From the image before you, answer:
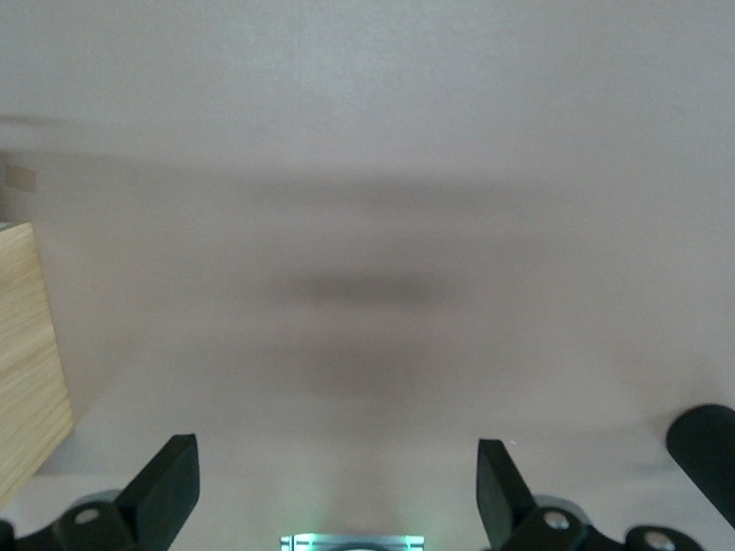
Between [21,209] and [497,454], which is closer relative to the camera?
[497,454]

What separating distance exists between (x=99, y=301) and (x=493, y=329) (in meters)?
0.433

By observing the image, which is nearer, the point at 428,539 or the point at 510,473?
the point at 510,473

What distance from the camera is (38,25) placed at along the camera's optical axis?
0.420m

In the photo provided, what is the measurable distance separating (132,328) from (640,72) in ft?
1.903

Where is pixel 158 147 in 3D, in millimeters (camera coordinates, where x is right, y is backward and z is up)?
(-202, -458, 124)

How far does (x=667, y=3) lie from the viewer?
0.417m

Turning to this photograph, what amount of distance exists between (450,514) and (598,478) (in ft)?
0.653

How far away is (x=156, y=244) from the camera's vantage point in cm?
49.2

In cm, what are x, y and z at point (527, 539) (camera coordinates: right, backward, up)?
(3.4, -9.8, -5.6)

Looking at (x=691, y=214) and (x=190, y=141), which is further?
(x=691, y=214)

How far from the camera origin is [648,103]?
1.467ft

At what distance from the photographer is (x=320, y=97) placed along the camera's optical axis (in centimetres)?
44.3

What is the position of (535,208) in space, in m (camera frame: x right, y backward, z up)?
(0.172, -0.482, 0.068)

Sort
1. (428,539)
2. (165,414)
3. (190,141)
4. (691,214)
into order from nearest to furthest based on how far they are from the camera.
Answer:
1. (190,141)
2. (691,214)
3. (165,414)
4. (428,539)

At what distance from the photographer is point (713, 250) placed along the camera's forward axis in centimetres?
49.9

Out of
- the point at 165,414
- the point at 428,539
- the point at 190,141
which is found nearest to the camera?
the point at 190,141

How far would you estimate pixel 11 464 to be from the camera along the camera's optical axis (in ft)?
1.544

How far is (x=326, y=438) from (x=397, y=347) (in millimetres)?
153

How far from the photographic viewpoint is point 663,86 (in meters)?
0.441

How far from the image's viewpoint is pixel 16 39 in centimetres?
42.4

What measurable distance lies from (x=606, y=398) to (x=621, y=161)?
0.927ft
